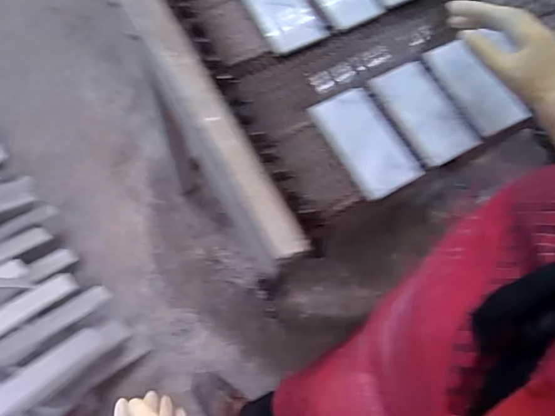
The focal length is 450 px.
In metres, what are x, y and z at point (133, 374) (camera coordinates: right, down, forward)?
(-0.383, 0.445, 1.192)

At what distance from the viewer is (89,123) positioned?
59.45 inches

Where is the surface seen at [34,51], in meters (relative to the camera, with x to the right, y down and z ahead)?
(-0.861, -0.553, 1.582)

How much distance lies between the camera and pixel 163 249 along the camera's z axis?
1331 mm

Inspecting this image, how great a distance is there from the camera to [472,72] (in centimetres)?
69.1

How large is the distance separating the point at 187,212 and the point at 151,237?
0.134 meters

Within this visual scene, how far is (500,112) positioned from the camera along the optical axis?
2.174 ft

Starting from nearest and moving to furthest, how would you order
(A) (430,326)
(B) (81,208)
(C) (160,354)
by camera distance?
(A) (430,326), (C) (160,354), (B) (81,208)

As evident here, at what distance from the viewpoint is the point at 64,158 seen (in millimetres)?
1441

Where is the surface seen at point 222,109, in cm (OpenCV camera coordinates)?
(-7.6, -13.7, 62.3)

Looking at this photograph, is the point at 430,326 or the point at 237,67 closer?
the point at 430,326

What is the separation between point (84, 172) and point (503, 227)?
1.320 metres

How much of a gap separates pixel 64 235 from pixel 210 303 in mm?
485

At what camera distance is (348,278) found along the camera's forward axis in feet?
4.368

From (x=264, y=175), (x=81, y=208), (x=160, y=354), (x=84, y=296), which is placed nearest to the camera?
(x=264, y=175)

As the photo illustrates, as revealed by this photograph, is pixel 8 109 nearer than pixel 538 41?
No

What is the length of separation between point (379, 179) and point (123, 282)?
0.938 metres

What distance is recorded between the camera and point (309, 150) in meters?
0.627

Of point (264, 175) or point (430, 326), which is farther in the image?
point (264, 175)

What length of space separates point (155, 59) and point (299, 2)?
0.254m

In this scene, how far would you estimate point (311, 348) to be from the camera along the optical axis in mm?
1289

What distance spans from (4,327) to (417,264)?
110.4 cm

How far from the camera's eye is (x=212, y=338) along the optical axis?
1267 mm
